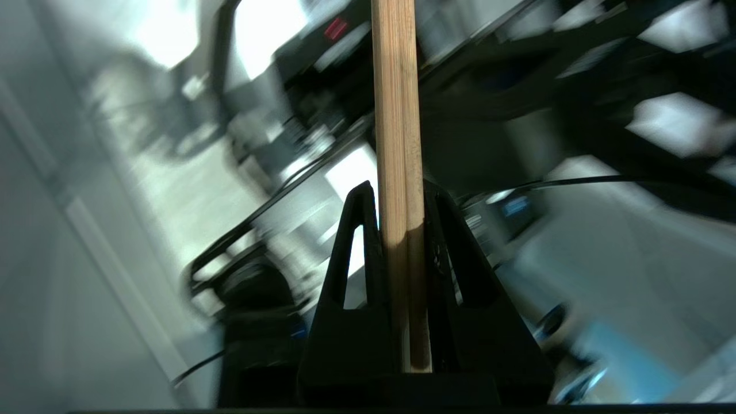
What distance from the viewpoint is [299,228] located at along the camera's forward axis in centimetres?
45.6

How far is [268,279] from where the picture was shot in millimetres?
444

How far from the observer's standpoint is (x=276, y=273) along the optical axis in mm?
449

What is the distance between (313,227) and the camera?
1.496 ft

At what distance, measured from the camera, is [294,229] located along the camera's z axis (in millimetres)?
456

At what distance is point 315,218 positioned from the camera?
0.456m

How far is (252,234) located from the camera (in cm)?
45.8

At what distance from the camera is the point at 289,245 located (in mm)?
456
